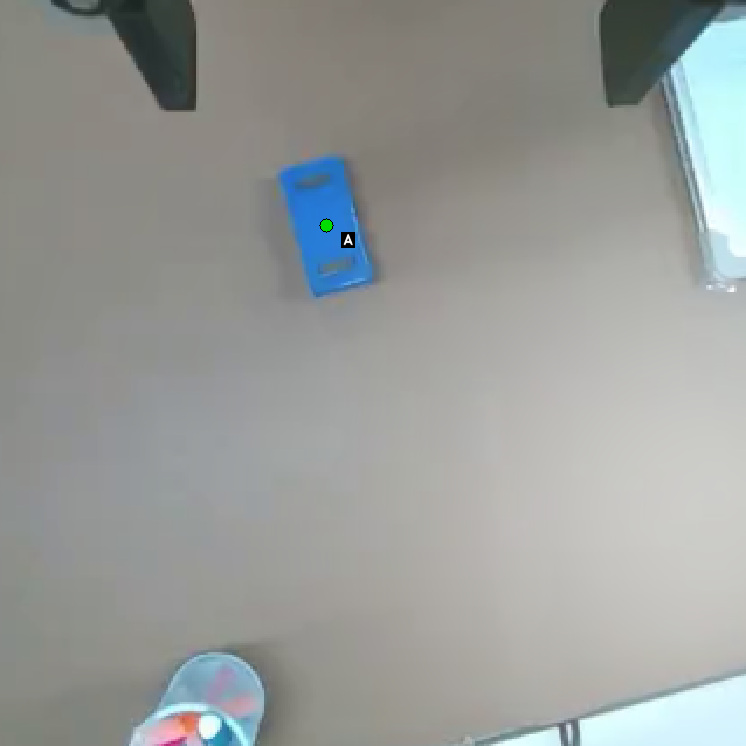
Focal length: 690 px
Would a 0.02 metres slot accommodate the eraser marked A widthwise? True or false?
False.
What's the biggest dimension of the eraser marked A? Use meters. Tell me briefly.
About 0.110 metres.
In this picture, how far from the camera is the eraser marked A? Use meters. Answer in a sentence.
I'd estimate 0.557 metres.
